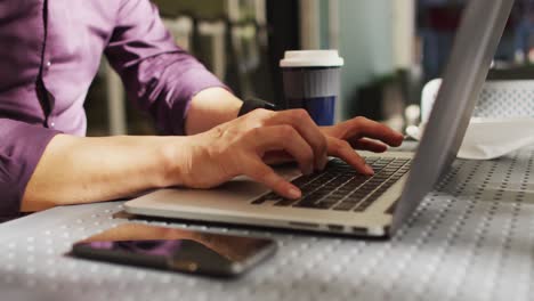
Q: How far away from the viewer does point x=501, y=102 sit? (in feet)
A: 5.0
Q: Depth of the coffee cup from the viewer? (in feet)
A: 4.0
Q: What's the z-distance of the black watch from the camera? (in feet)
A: 4.3
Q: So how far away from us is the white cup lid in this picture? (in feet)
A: 4.0
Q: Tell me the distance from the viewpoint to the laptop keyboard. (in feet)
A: 3.4
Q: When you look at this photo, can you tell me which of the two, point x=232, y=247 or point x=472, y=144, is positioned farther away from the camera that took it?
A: point x=472, y=144
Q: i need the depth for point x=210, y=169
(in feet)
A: 3.4
